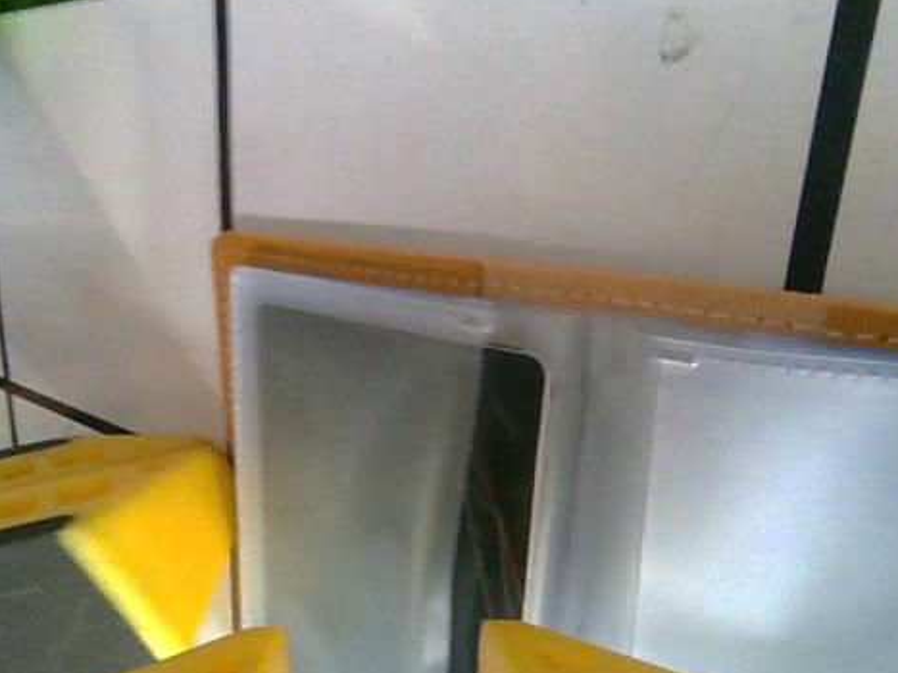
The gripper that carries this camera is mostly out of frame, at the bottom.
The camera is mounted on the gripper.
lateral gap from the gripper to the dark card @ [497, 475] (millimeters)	right: 17
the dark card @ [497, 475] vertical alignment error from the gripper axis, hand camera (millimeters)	up: 13
